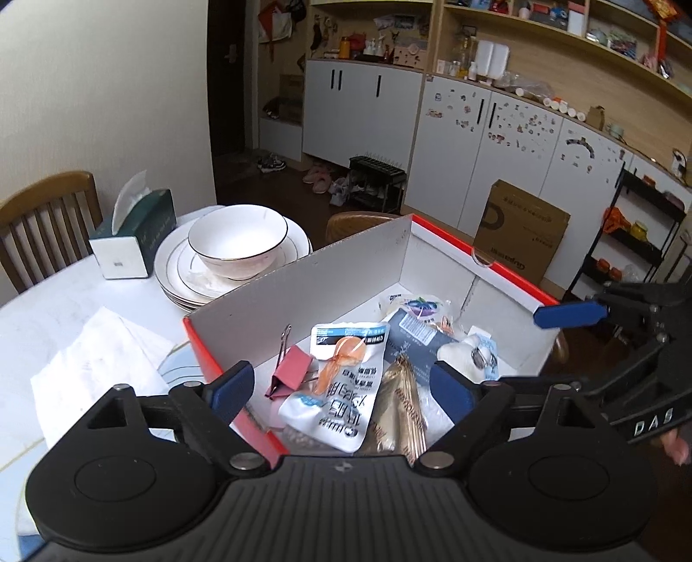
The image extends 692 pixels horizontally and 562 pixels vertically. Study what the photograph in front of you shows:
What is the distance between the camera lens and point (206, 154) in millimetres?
1152

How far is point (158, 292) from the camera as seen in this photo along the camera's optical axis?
394mm

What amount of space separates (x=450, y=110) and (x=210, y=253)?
1.73 m

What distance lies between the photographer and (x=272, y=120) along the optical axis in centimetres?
258.6

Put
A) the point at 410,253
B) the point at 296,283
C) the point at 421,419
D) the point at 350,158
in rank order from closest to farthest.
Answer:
the point at 421,419 < the point at 296,283 < the point at 410,253 < the point at 350,158

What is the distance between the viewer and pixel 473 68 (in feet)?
5.02

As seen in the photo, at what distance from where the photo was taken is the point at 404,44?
171.1 centimetres

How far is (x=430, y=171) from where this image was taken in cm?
184.8

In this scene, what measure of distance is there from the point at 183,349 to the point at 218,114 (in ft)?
9.47

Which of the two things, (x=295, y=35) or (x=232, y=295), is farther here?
(x=295, y=35)

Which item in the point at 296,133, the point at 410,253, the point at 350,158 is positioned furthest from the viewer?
the point at 296,133

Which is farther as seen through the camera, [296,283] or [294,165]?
[294,165]

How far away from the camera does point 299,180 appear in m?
2.52

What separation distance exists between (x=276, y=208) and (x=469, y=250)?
1989 mm

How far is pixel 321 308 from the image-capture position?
0.35 m

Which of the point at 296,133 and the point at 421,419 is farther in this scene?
the point at 296,133

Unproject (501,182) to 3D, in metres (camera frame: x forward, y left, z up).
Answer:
(1.515, -0.841, 0.562)

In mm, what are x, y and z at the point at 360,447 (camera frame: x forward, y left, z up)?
(228, -14, -122)

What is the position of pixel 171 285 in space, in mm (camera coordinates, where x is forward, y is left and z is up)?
(345, 202, 4)

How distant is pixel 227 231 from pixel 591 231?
1730mm

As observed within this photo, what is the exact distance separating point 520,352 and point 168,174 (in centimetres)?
125.8

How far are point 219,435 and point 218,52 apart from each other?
312.6cm

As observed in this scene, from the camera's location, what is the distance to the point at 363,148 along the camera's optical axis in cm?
210.1
